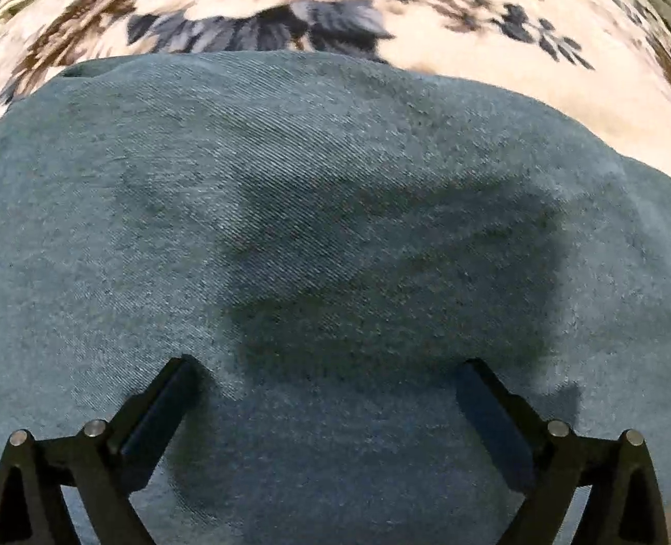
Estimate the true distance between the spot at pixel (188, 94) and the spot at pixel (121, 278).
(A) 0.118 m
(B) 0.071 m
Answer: B
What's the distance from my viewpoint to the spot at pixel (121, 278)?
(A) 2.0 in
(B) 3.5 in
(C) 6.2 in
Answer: B
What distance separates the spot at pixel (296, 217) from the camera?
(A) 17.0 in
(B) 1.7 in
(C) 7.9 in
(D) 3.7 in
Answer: D
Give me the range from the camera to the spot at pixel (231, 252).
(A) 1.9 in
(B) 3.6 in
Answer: B
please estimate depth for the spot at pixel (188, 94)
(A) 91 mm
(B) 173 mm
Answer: A
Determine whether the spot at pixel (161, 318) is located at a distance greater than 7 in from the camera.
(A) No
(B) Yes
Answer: A
